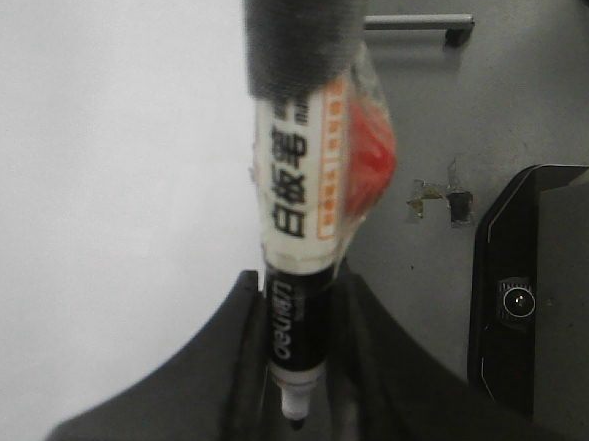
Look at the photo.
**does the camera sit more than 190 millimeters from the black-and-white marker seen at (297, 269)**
No

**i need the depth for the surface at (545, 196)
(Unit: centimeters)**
83.1 centimeters

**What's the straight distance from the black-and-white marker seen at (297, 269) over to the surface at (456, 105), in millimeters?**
1108 millimeters

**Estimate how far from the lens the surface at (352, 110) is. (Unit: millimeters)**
94 millimeters

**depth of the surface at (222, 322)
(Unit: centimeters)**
9.3 centimeters

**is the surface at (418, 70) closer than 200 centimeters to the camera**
Yes

